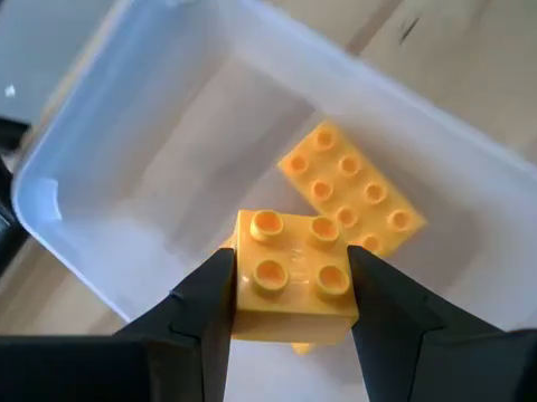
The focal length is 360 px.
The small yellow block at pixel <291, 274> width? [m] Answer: My estimate is 0.028m.
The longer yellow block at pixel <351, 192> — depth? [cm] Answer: I'd estimate 16.3cm.
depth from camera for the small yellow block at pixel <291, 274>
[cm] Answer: About 9.2cm.
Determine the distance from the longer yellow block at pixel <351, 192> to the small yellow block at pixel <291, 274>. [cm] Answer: I get 8.2cm.
